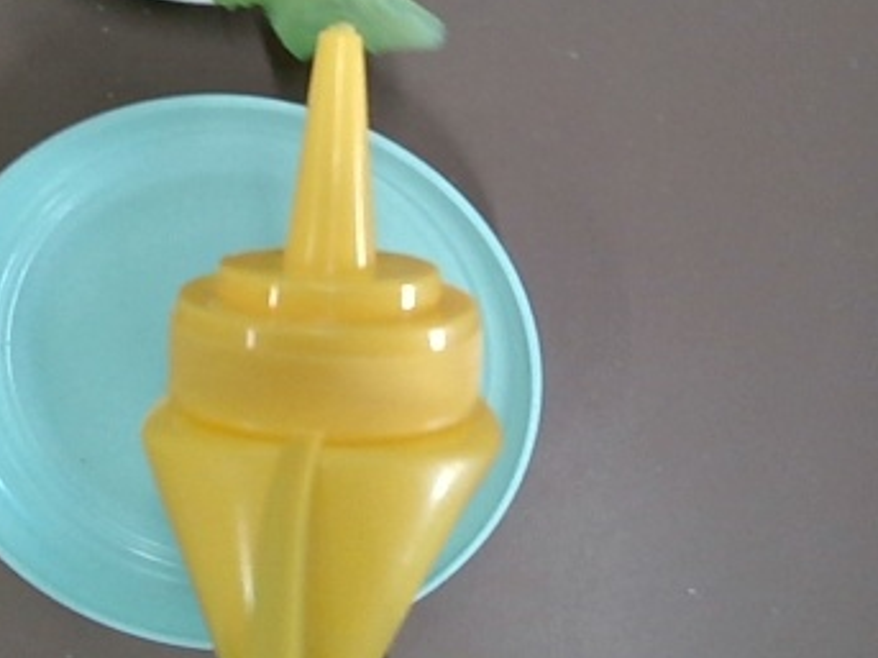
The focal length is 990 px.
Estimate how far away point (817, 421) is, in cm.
36.2
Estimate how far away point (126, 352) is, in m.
0.331
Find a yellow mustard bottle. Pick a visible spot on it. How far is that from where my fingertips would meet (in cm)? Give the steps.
Where the fingertips would meet: pixel (327, 639), depth ≈ 16.4 cm
Yellow mustard bottle: pixel (313, 426), depth ≈ 11.3 cm
Ahead = object depth - fingertip depth = 11.3 - 16.4 = -5.1 cm
Right of the fingertips ≈ 0.2 cm
Down from the fingertips ≈ -4.3 cm
Distance = √(ahead² + right² + down²) = √((-5.1)² + 0.2² + (-4.3)²) = 6.7 cm
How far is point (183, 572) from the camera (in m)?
0.357
